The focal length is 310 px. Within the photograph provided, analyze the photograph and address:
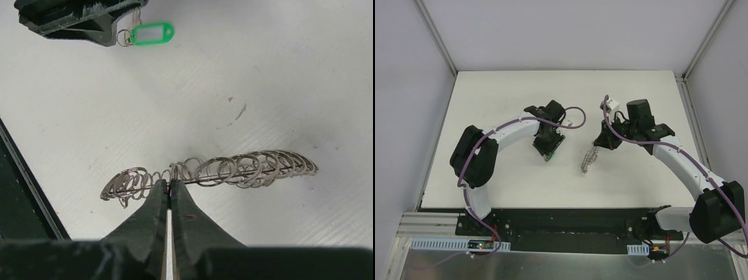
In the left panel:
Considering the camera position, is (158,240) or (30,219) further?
(30,219)

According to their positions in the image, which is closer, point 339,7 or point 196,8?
point 339,7

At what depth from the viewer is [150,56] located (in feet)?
1.070

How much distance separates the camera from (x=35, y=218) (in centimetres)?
36.0

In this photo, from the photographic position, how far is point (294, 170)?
268 mm

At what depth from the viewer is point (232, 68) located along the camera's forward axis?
297mm

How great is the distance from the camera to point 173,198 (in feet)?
0.384

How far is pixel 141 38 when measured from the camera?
328 mm

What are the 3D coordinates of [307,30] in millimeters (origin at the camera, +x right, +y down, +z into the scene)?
(105, -95, 279)

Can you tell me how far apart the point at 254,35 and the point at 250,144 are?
10.2cm

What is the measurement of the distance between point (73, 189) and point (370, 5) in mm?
335

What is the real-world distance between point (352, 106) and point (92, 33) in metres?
0.227

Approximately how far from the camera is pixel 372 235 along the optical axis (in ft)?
0.820

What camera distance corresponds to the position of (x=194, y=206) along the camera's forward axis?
10.8 centimetres

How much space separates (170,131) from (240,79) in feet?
0.275

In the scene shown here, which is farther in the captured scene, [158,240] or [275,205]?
[275,205]

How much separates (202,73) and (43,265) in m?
0.288

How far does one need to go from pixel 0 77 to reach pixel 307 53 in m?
0.366

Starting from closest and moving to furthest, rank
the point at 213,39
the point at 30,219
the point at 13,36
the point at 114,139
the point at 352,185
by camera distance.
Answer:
the point at 352,185, the point at 213,39, the point at 114,139, the point at 30,219, the point at 13,36

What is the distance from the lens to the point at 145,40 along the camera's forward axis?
1.070ft

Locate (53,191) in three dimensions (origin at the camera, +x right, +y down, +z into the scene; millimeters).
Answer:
(-154, 59, 352)

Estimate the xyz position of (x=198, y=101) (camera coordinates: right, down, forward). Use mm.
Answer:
(11, -37, 305)

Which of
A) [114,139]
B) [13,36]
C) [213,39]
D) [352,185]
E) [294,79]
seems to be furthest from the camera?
[13,36]
